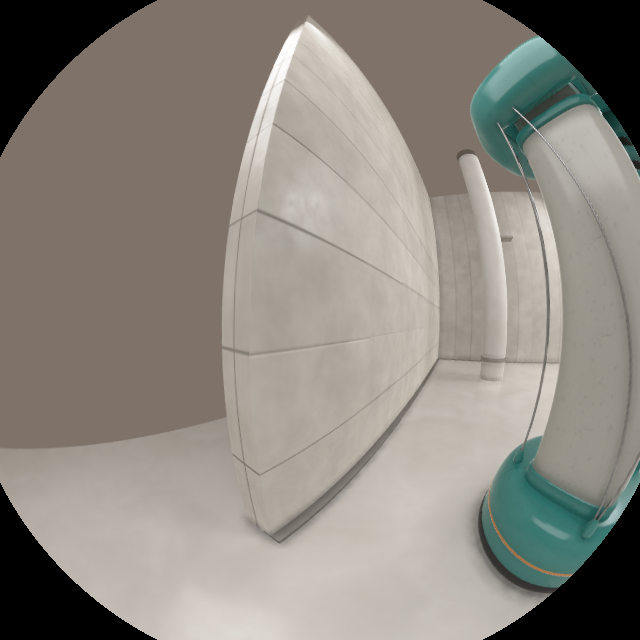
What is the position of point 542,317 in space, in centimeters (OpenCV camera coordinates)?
(310.3, -3.5, 187.1)

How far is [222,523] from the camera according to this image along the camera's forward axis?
0.358 metres

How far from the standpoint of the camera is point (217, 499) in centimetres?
45.0

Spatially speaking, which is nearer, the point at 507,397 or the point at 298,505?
the point at 298,505

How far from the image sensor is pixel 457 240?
265.1 cm

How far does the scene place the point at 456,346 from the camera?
106.29 inches

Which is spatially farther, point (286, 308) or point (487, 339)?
point (487, 339)

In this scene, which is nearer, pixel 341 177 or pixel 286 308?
pixel 286 308

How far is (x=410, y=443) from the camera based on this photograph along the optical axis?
2.682ft

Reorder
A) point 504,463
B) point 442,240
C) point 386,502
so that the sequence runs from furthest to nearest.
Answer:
1. point 442,240
2. point 386,502
3. point 504,463

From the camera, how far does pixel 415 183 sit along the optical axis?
70.44 inches

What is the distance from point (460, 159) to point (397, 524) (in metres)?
3.087

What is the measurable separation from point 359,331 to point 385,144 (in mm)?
1264

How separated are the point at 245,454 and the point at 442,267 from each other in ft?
10.939

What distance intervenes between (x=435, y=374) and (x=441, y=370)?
0.228m

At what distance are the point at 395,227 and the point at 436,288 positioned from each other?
74.17 inches

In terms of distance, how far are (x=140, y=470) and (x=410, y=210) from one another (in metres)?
2.119

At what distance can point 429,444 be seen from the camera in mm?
783

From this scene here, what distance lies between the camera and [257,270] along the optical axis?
34.8cm

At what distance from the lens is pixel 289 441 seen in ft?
1.349

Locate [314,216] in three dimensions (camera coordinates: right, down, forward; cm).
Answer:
(-1.3, -24.3, 46.8)

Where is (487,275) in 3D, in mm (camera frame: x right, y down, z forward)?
(1612, -428, 1617)

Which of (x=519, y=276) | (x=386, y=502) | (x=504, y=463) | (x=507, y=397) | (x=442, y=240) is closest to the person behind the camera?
(x=504, y=463)
